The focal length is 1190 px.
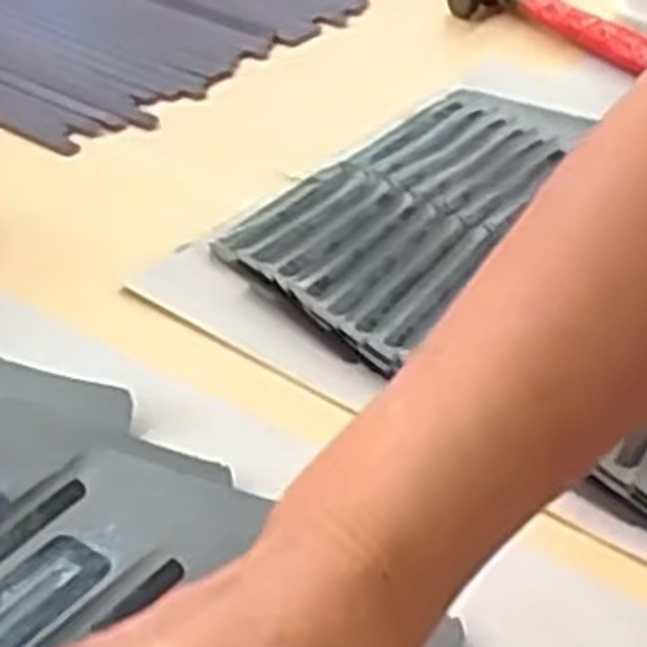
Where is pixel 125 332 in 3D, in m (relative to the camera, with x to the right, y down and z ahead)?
(-0.095, 0.004, 0.572)

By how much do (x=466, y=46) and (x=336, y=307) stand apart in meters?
0.340

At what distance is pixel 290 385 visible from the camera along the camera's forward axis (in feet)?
1.795

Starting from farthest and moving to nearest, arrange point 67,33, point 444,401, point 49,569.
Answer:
point 67,33
point 49,569
point 444,401

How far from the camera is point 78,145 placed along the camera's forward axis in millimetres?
707

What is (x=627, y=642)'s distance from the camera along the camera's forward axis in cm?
43.6

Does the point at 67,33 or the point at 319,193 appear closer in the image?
the point at 319,193

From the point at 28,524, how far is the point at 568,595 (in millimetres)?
212

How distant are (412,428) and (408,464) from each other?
10mm

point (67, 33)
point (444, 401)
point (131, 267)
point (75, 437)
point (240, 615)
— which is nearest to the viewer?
point (240, 615)

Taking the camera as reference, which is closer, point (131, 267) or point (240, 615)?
point (240, 615)

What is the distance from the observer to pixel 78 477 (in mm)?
496

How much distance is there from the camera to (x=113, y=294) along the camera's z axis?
59.1cm

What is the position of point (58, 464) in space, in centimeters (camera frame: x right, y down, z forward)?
(-11.2, 6.0, 50.3)

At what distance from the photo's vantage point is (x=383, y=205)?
665 millimetres

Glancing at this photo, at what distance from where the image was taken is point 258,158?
0.733m

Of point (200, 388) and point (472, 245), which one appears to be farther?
point (472, 245)

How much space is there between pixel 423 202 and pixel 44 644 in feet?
1.099

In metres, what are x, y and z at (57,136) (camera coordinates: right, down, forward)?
(-0.160, -0.112, 0.715)

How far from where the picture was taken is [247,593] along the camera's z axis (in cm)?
26.4

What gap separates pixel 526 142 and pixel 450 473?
0.481 metres

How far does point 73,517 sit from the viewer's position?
1.568 feet
